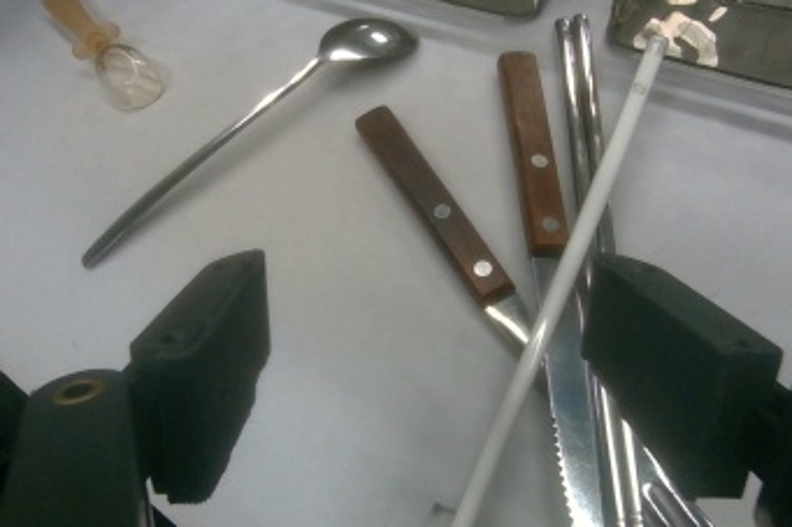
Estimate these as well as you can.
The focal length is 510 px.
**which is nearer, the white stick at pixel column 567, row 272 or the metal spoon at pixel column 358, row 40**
The white stick.

